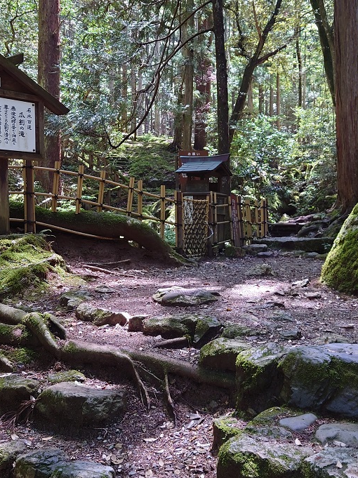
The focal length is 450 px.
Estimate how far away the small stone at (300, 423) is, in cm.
285.9
